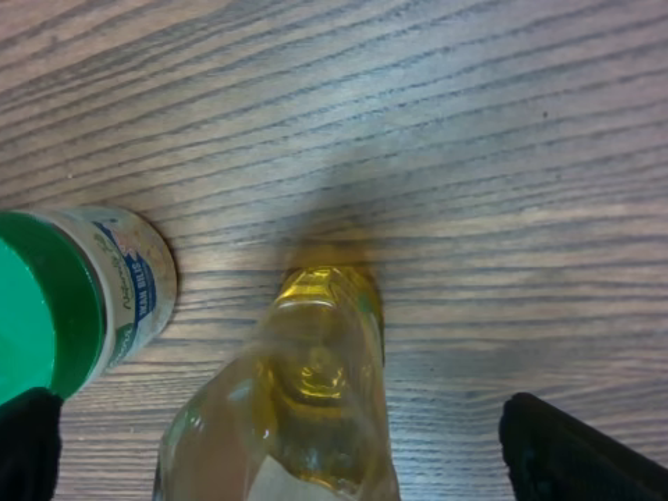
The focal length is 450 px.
Q: What is the separation between the fingertips and the jar near [13, 299], in centimetres? Round it.
A: The separation between the fingertips and the jar near [13, 299] measures 8 cm.
